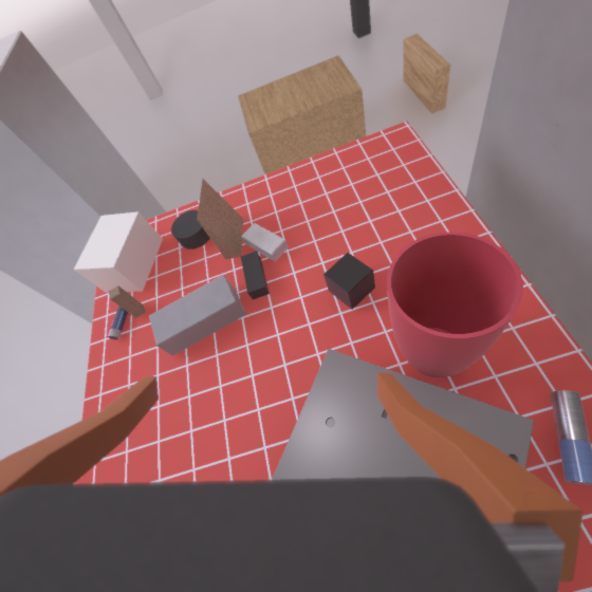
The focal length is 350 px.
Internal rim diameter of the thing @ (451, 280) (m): 0.082
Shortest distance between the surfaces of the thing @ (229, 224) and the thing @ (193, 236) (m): 0.025
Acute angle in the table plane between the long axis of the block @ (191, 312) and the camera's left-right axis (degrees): 26
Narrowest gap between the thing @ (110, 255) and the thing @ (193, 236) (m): 0.031
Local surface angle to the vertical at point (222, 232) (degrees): 16
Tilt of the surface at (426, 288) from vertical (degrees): 6
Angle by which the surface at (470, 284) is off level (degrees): 86
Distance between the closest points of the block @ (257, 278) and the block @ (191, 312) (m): 0.015
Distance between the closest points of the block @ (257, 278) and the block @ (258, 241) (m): 0.006
